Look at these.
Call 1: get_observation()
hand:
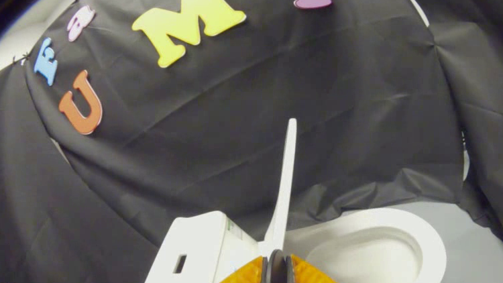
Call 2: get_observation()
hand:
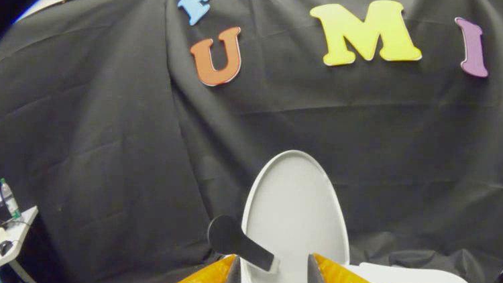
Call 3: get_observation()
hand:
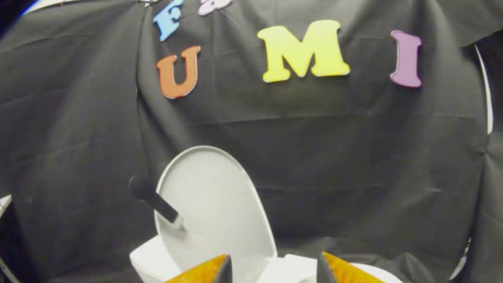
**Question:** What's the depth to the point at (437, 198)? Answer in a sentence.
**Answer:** The point at (437, 198) has a depth from the camera of 55.1 cm.

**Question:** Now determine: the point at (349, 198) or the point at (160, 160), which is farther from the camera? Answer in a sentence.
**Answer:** Between the point at (349, 198) and the point at (160, 160), the one lying at greater depth is the point at (160, 160).

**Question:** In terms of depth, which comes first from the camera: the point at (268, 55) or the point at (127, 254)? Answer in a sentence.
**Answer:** In this photo, of the point at (268, 55) and the point at (127, 254), the one closer to the camera is the point at (268, 55).

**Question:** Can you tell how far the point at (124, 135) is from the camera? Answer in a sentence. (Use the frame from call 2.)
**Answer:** The camera sees the point at (124, 135) at a depth of 94.9 cm.

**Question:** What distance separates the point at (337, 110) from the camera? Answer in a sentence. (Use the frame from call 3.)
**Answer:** The distance from the camera to the point at (337, 110) is 76.1 cm.

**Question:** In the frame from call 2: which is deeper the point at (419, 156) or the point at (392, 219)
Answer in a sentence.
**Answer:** Between the point at (419, 156) and the point at (392, 219), the more distant from the lens is the point at (392, 219).

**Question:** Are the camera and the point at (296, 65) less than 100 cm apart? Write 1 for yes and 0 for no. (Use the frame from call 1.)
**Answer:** 1

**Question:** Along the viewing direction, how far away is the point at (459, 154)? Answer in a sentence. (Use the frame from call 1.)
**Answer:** The z-distance from the camera to the point at (459, 154) is 51.8 cm.

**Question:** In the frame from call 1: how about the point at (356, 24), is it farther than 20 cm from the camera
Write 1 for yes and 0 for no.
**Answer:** 1

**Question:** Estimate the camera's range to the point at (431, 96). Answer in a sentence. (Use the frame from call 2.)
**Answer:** The range from the camera to the point at (431, 96) is 49.7 cm.

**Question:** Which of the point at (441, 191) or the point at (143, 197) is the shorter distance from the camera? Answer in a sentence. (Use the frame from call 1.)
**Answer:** Out of the point at (441, 191) and the point at (143, 197), closest to the camera is the point at (441, 191).

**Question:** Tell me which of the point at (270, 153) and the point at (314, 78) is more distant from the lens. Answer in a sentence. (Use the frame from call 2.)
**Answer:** Checking the point at (270, 153) against the point at (314, 78), the farther from the camera turns out to be the point at (270, 153).

